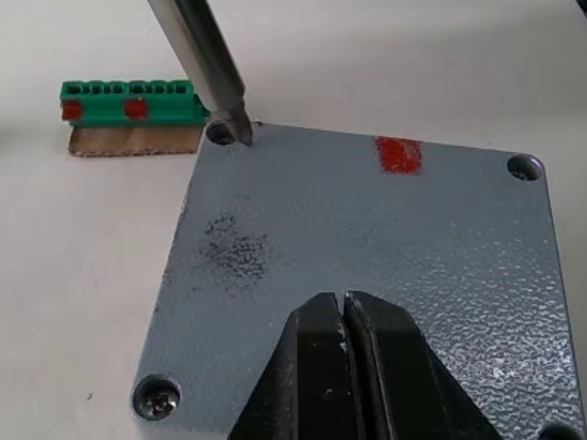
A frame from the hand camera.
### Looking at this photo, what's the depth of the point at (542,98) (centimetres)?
Looks like 23.1 centimetres.

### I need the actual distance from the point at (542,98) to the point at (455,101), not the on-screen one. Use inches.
Somewhere around 1.4 inches.

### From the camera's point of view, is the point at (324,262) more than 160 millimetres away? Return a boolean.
False

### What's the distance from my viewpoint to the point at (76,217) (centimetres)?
About 18.1 centimetres from the camera.

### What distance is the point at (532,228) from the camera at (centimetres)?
It's about 12.2 centimetres away.

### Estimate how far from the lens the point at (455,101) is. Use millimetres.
Approximately 226 millimetres.

